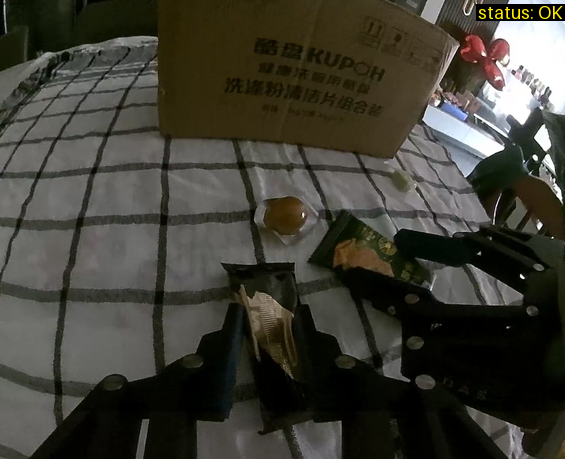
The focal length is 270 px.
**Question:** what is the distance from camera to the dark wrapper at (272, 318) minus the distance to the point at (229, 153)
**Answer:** about -9.5 cm

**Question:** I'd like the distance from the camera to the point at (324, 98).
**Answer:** about 19.8 cm

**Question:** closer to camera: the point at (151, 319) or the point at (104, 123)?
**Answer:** the point at (151, 319)

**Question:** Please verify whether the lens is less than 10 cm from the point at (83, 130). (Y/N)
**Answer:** N

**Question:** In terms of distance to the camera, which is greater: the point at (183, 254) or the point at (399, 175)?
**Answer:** the point at (399, 175)

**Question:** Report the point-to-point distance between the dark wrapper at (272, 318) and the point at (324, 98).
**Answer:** about 17.3 cm

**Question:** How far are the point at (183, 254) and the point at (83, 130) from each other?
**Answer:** about 18.5 cm

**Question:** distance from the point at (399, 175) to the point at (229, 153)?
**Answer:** about 16.1 cm

